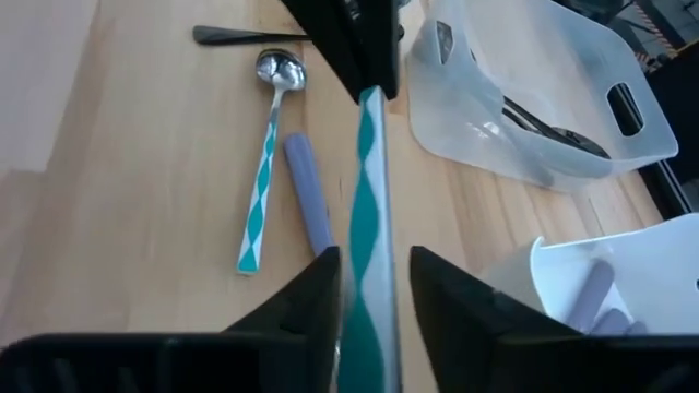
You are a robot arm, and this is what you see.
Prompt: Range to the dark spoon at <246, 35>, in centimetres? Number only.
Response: 26.1

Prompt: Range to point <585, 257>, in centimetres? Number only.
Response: 29.4

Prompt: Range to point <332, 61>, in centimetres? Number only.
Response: 11.5

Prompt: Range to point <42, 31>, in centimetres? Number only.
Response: 20.7

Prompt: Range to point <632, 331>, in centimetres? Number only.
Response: 26.9

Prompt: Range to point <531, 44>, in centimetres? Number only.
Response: 43.0

